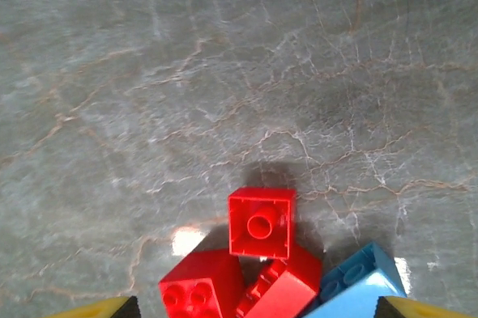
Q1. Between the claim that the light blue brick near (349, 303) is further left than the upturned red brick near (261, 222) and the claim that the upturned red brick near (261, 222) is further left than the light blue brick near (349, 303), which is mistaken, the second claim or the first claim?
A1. the first claim

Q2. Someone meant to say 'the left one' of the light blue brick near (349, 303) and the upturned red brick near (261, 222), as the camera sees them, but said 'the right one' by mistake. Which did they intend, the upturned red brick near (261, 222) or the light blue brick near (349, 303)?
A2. the upturned red brick

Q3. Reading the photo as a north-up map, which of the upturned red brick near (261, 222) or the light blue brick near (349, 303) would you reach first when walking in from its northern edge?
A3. the upturned red brick

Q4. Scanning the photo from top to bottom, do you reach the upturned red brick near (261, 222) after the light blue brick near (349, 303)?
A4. no

